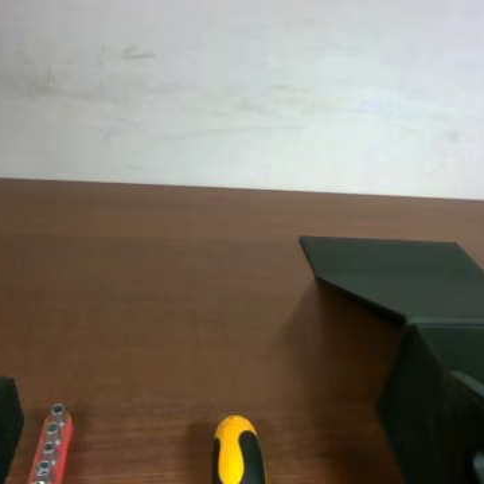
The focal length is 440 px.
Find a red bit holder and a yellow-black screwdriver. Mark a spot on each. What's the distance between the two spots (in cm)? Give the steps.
Red bit holder: pixel (57, 436), depth ≈ 25.3 cm
Yellow-black screwdriver: pixel (238, 461), depth ≈ 23.4 cm
Difference in the image plane ≈ 10.6 cm
Depth difference = 25.3 - 23.4 = 1.9 cm
Total distance = sqrt(difference in the image plane^2 + depth difference^2) = sqrt(10.6^2 + 1.9^2) = 10.8 cm
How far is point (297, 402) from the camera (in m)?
0.312
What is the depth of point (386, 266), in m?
0.486
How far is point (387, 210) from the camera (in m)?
0.628
